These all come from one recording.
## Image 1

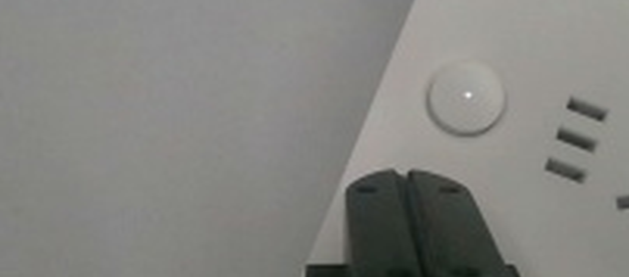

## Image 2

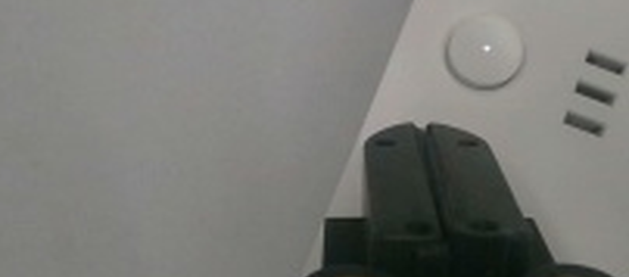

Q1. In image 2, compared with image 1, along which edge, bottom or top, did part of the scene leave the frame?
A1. top

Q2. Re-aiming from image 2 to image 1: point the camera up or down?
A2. up

